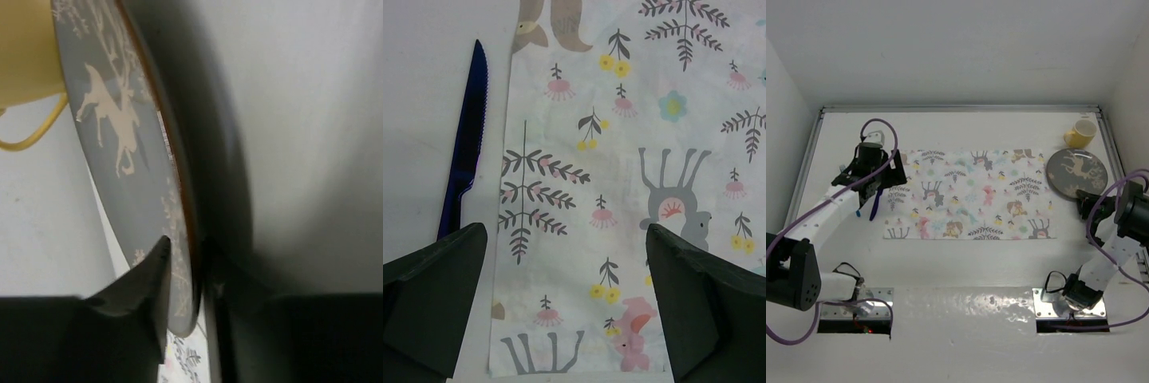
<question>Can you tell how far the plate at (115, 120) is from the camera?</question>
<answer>20.1 centimetres.</answer>
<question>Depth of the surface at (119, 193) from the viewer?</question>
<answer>25.0 centimetres.</answer>
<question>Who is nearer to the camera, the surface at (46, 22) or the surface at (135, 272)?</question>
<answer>The surface at (135, 272).</answer>
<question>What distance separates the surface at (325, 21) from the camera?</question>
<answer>6.2 centimetres.</answer>
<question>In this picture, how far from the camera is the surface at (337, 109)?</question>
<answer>6.5 centimetres.</answer>
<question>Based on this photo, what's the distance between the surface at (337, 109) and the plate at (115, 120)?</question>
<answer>16.0 centimetres.</answer>
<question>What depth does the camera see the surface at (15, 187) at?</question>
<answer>58.1 centimetres.</answer>
